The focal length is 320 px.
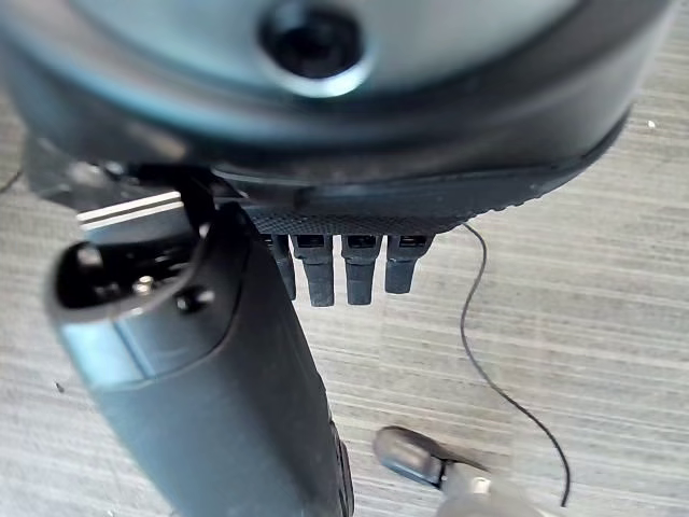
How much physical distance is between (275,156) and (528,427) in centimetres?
65.7

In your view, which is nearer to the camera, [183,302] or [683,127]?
[183,302]

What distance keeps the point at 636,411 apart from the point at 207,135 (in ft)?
2.465

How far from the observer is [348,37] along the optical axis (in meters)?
0.042

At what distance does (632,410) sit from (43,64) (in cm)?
76.6

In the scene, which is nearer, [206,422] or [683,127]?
[206,422]

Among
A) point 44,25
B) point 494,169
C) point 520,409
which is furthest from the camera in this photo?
point 520,409

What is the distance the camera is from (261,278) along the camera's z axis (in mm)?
65

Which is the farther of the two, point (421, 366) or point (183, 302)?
point (421, 366)

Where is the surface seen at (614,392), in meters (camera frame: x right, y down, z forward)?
(0.456, 0.205, 0.545)

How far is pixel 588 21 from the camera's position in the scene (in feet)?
0.141

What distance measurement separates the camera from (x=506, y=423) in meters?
0.554

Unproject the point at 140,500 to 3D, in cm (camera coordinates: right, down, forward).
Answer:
(-40.6, 46.0, 65.0)

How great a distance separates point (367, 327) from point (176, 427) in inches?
22.34

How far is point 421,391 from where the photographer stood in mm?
579

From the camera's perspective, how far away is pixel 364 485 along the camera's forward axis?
57.9cm

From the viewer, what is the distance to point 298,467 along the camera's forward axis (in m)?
0.070

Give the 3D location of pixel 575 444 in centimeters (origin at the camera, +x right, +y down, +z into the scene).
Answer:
(38.5, 28.8, 53.8)

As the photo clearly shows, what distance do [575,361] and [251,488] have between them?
0.657 metres

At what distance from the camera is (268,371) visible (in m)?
0.063

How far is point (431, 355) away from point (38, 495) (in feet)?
2.845

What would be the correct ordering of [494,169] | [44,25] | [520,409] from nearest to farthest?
1. [44,25]
2. [494,169]
3. [520,409]

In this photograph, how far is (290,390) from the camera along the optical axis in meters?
0.069
